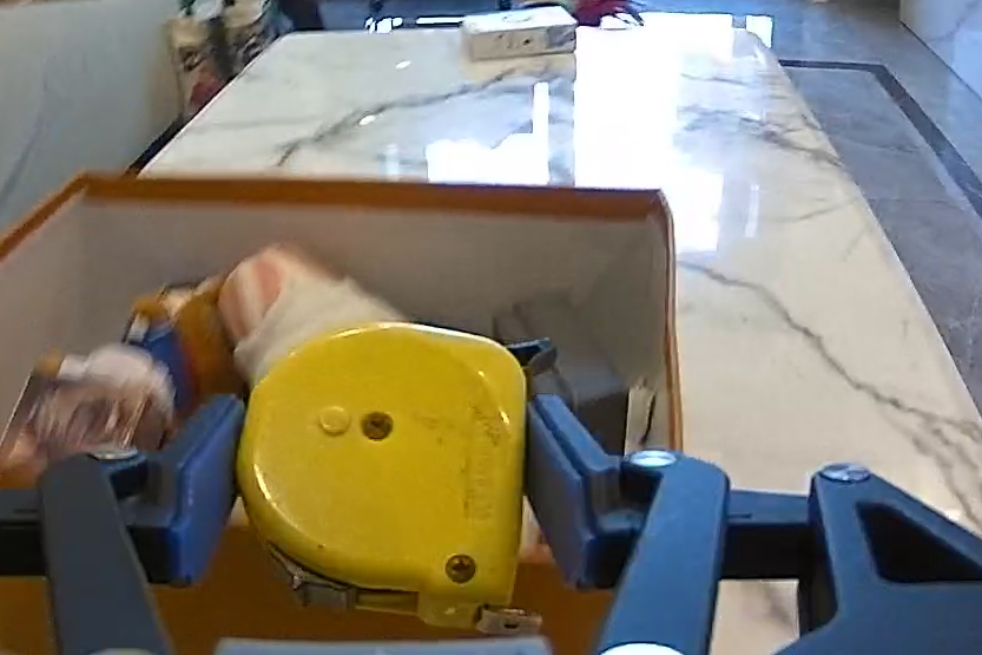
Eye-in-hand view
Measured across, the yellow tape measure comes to 3.8 cm.
